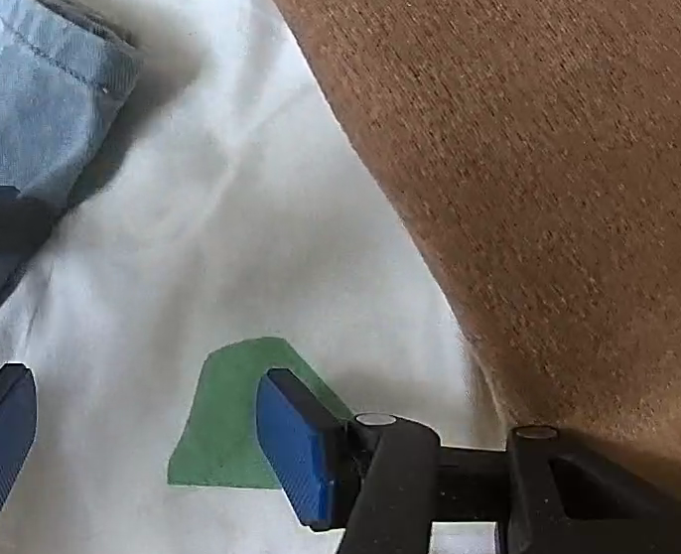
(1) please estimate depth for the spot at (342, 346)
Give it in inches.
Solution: approx. 6.5 in
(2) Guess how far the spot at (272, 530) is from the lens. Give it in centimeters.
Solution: approx. 15.3 cm
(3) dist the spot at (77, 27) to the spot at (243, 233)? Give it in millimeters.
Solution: approx. 105 mm
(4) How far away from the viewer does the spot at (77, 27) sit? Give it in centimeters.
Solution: approx. 22.9 cm
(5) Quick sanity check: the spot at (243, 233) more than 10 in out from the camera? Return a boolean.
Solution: false
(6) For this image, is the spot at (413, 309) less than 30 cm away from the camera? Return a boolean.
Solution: true
